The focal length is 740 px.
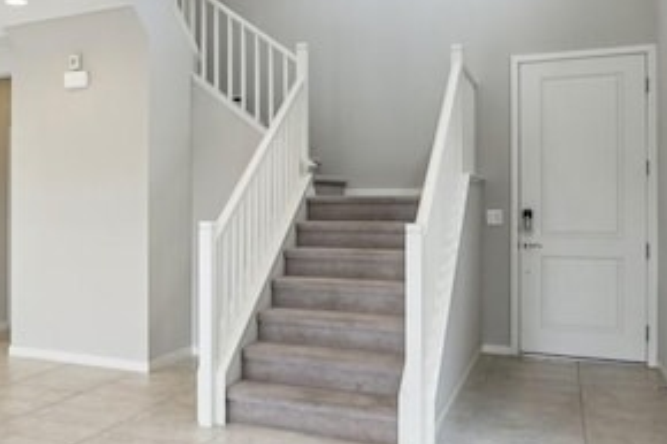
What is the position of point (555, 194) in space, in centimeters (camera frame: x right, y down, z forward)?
(175, -23, 659)

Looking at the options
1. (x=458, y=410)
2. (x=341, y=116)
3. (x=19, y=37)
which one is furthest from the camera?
(x=341, y=116)

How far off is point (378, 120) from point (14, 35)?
3.31 m

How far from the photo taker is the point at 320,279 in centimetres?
515

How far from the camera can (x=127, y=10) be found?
5369 millimetres

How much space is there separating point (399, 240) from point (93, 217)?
2.34 meters

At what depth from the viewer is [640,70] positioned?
6444 millimetres

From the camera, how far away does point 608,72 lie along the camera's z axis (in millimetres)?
6489

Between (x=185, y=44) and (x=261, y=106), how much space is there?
3.39ft

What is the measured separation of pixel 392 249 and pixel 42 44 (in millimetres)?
3229

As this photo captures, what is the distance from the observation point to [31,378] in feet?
16.9

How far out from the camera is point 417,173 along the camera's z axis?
688 centimetres

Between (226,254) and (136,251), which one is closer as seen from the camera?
(226,254)

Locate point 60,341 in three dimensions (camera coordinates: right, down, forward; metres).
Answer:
(-2.22, 0.98, 5.72)

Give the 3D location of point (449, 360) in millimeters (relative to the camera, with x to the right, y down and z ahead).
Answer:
(651, 821, 4666)

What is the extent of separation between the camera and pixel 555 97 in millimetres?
6587

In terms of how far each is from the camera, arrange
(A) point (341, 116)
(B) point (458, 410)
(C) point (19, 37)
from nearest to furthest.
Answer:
1. (B) point (458, 410)
2. (C) point (19, 37)
3. (A) point (341, 116)

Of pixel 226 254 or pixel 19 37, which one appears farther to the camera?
pixel 19 37

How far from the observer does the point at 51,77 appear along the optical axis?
18.7ft

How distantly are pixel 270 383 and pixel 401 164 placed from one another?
9.74 feet

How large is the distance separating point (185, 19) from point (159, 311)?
2.48 m

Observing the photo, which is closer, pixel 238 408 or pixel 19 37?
pixel 238 408

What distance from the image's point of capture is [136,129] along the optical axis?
5.48 meters
